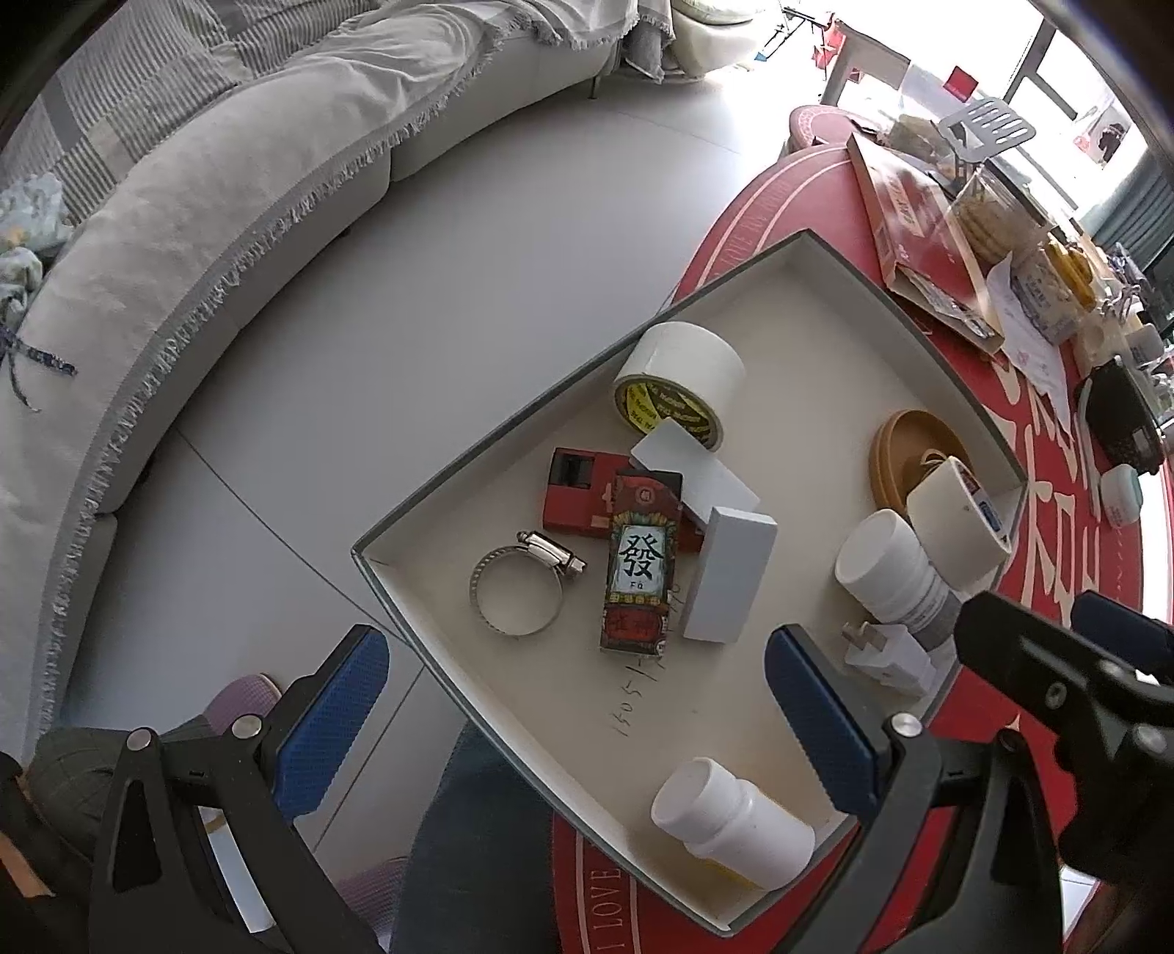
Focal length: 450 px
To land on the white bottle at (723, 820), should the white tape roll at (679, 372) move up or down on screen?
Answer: down
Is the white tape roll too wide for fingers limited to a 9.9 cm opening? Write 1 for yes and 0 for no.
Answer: 0
